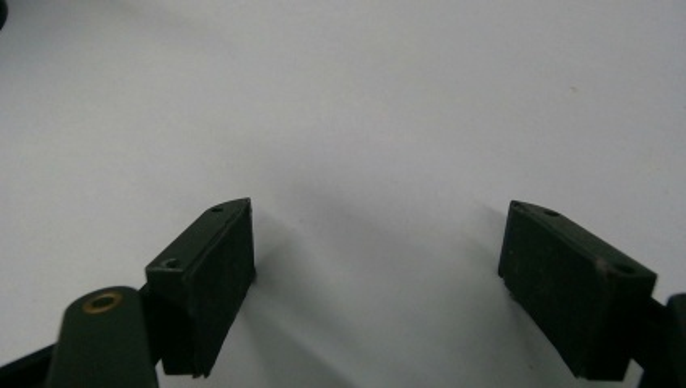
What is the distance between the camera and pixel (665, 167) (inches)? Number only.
4.7
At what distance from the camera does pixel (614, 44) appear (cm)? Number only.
14.8
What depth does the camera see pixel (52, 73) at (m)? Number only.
0.147
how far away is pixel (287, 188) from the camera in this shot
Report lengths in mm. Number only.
118
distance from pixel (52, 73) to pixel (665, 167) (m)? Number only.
0.238
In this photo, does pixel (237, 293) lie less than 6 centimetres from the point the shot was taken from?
No
